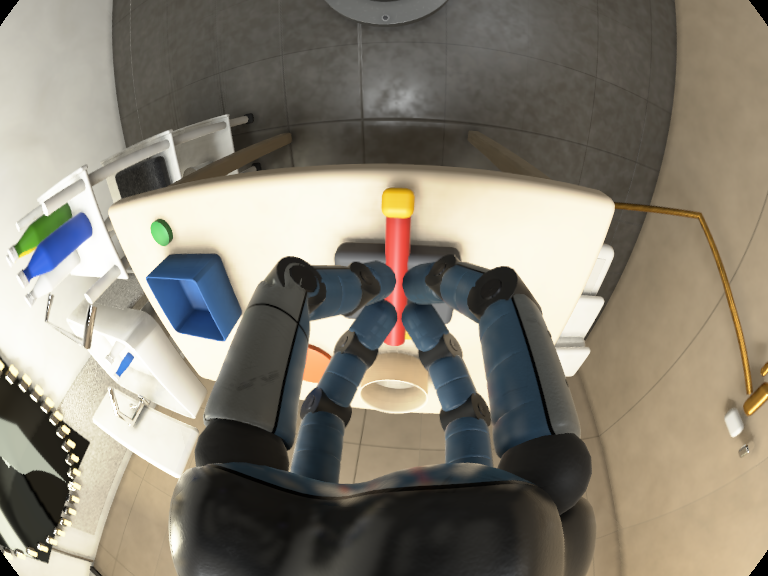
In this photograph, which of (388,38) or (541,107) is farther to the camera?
(541,107)

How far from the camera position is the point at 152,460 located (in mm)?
634

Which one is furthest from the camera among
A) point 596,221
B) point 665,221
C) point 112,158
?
point 665,221

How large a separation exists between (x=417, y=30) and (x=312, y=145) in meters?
0.60

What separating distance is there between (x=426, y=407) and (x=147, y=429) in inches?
42.64

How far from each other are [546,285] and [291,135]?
1045 mm

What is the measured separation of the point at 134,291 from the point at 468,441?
111.2 centimetres

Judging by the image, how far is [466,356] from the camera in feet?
1.40

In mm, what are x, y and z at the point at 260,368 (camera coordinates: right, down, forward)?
(-25, 16, 51)

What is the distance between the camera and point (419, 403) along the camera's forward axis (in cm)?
44.5

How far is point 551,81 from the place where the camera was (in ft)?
2.29

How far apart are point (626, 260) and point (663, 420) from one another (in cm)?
83.7

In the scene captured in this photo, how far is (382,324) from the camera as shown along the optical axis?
0.437 feet

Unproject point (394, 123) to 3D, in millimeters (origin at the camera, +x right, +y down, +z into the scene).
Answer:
(38, -601, 903)

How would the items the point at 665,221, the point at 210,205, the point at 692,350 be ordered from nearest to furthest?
the point at 210,205 → the point at 692,350 → the point at 665,221

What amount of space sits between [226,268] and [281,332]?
0.37 metres

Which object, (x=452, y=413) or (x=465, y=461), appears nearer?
(x=465, y=461)

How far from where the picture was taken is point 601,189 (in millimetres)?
913

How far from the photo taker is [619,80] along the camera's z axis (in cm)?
60.3

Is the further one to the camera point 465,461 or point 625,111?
point 625,111

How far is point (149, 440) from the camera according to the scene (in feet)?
2.27

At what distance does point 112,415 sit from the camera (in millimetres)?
725

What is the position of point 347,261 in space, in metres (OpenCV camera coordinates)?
(-0.039, -0.028, 0.296)
